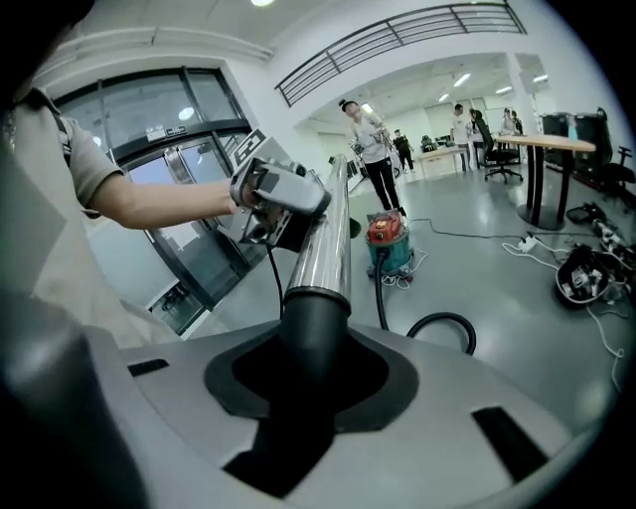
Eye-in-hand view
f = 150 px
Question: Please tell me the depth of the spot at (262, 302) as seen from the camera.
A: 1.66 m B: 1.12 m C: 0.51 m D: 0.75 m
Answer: A: 1.66 m

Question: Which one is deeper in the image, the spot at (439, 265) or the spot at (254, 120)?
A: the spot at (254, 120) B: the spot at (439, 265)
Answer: A: the spot at (254, 120)

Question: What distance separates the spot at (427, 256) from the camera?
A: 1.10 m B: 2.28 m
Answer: A: 1.10 m

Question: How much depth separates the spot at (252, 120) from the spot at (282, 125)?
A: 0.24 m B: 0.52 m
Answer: B: 0.52 m

